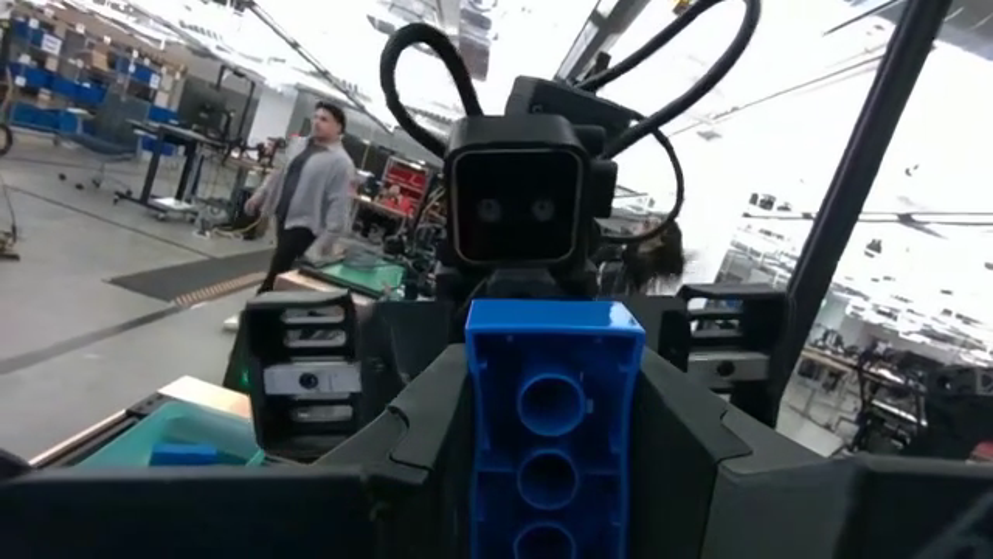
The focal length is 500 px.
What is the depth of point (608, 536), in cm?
9.5
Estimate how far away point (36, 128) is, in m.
4.990
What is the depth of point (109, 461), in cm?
47.8
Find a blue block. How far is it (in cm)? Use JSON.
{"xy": [553, 350], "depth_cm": 9.0}
